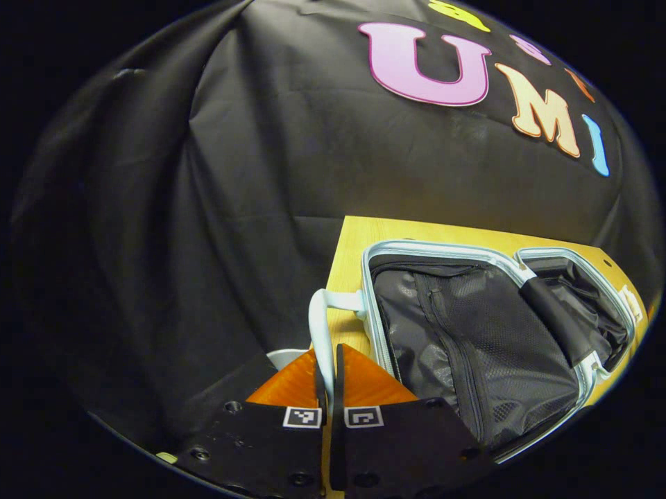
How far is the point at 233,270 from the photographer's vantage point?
0.59 m

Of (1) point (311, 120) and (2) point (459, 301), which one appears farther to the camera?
(1) point (311, 120)

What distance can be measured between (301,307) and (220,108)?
2.269 feet

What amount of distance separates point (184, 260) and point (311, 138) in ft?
1.43

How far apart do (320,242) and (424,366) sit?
0.45 m

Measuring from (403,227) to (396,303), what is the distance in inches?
12.14

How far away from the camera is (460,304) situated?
0.23 meters

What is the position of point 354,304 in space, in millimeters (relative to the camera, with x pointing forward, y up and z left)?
(202, -59, -20)

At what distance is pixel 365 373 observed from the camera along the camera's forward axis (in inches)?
3.89

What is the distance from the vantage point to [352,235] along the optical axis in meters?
0.46

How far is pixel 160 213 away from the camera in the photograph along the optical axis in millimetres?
370

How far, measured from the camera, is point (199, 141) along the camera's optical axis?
0.39 metres

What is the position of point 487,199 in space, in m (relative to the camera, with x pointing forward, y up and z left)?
(0.445, 0.145, -0.386)

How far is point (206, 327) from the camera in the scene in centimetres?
50.3

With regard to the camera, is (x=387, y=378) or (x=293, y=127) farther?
(x=293, y=127)

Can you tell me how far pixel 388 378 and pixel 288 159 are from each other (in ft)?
1.58

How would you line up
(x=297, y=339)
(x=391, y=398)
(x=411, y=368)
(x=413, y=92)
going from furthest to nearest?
(x=297, y=339) → (x=413, y=92) → (x=411, y=368) → (x=391, y=398)

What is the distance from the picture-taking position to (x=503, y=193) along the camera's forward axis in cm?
42.8

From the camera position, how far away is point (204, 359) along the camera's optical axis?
47.8cm

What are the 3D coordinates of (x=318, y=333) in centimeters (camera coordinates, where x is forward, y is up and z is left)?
(13.0, -5.9, 0.9)

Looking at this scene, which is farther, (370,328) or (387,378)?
(370,328)

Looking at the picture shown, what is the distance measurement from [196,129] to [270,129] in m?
0.18

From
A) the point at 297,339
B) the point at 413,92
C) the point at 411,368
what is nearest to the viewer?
the point at 411,368
